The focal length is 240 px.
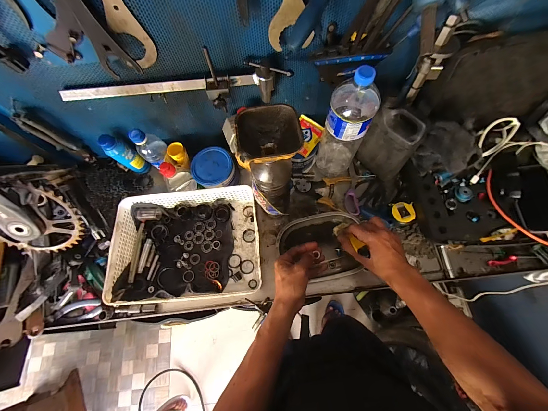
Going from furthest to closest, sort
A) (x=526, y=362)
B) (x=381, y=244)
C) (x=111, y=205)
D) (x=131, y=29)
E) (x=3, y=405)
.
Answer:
(x=3, y=405), (x=526, y=362), (x=111, y=205), (x=381, y=244), (x=131, y=29)

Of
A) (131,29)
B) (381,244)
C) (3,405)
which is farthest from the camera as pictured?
(3,405)

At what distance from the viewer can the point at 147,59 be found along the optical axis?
1.351ft

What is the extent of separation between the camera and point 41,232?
1.186ft

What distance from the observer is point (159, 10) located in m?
0.361

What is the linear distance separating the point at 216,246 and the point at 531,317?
0.966m

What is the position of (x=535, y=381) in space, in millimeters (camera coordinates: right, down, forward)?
(328, 221, 296)

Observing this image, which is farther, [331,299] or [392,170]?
[331,299]

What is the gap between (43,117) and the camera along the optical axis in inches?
19.56

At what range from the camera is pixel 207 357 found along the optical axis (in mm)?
1261

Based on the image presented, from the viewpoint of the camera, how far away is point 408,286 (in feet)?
1.393

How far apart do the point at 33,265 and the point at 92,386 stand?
1.160 metres

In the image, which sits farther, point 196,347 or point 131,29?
point 196,347

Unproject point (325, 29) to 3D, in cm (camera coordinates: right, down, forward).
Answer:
(8.8, -30.2, 40.5)

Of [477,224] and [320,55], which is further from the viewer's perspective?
[477,224]

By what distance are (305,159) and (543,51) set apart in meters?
0.467

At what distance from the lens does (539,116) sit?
531mm

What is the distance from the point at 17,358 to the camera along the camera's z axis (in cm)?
72.0

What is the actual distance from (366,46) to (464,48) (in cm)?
17.4

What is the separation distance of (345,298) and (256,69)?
122.8 cm

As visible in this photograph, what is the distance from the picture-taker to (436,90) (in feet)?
1.540

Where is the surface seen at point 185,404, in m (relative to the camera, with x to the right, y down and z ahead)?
(-0.433, 0.976, 1.154)

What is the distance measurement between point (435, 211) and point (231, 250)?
488 mm
